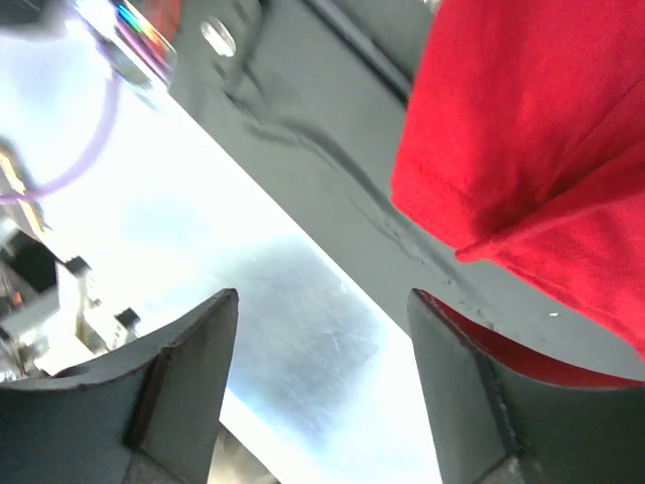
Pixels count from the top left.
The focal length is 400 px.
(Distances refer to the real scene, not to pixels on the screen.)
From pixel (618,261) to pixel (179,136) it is 30.2 cm.
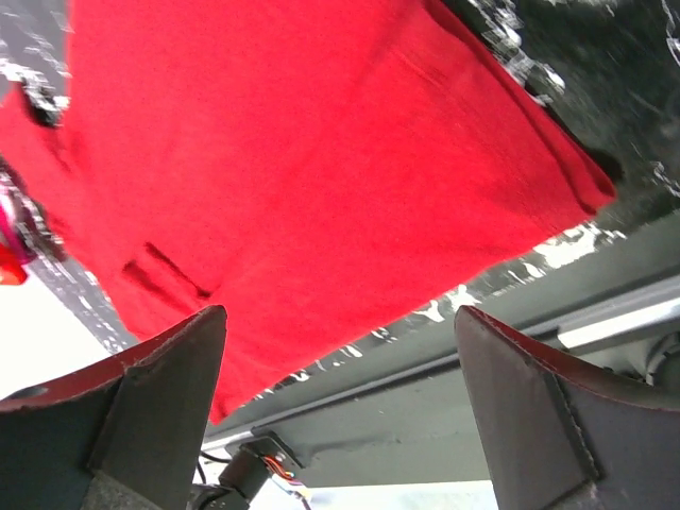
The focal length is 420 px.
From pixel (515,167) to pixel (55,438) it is 21.8 cm.
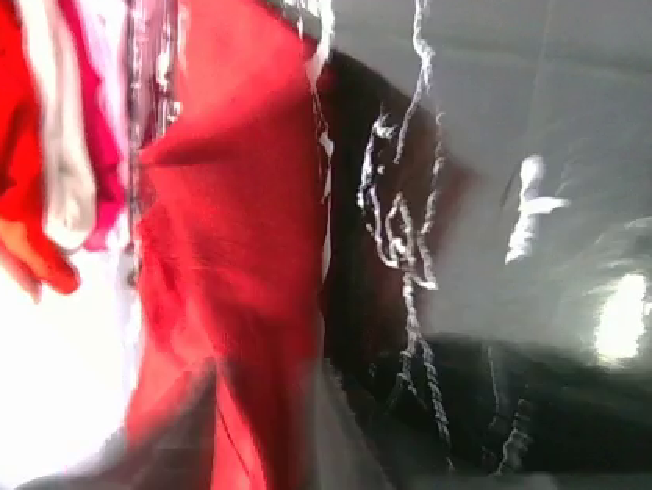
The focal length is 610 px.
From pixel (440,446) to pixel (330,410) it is 2.4 cm.
